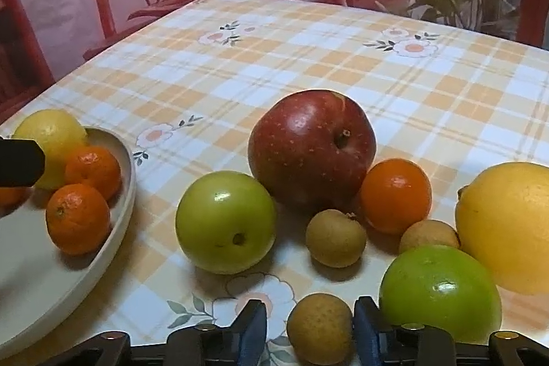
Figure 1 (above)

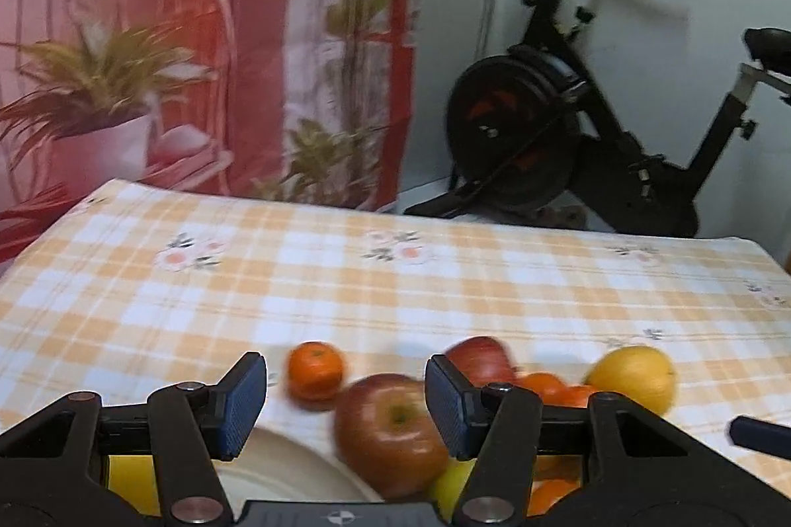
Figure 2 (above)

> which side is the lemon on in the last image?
Right
